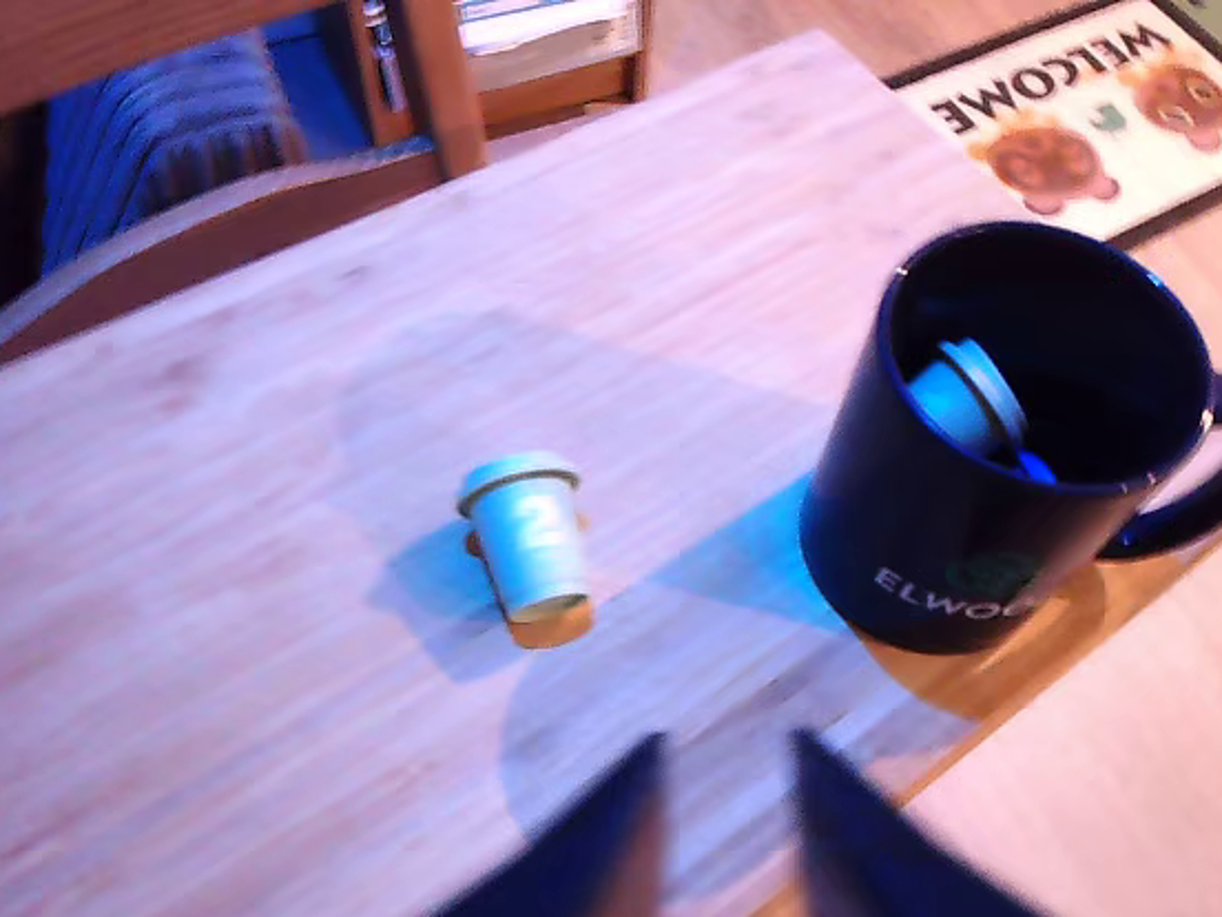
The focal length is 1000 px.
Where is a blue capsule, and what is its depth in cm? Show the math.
Position in the image: (975, 408)
Endpoints: (932, 361), (1016, 445)
Apparent size = sqrt((1016 - 932)^2 + (445 - 361)^2) = 119 px
Actual size: about 3.3 cm
Distance = focal length * actual size / apparent size = 1000 * 3.3 / 119 = 27.7 cm
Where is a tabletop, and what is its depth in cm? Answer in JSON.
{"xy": [215, 663], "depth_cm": 28.1}
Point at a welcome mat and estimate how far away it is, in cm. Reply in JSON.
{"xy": [1099, 100], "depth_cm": 154.3}
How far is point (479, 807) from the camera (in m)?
0.27
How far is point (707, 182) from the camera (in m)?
0.39
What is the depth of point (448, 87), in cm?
52.2
